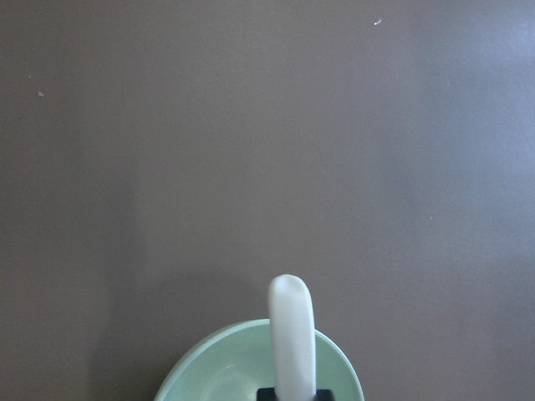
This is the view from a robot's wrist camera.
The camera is twenty-seven centimetres above the work surface.
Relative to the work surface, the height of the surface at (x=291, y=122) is zero centimetres.
